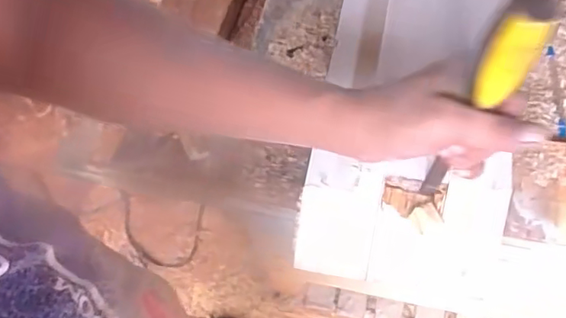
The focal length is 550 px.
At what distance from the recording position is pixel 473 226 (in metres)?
0.459

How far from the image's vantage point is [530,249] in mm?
512

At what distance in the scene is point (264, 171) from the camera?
55.8 cm

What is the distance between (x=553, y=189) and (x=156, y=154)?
15.78 inches

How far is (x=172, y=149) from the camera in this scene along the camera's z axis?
58.9 cm

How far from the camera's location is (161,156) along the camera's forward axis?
1.912 feet

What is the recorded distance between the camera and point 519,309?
0.629 metres

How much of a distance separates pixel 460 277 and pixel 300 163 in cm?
18.9

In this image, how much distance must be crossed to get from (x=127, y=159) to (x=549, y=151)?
429 millimetres

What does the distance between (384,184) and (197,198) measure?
205mm

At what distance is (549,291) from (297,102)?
385mm

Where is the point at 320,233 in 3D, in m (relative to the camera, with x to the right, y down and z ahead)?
(0.034, 0.066, 0.482)

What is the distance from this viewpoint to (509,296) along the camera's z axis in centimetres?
59.7

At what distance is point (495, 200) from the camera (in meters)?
0.449

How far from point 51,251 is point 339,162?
25.5 cm

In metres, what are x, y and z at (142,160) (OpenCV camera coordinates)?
(-0.143, 0.002, 0.579)

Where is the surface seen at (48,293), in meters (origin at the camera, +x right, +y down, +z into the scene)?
(-0.109, 0.063, 0.267)

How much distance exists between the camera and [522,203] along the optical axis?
0.516 metres
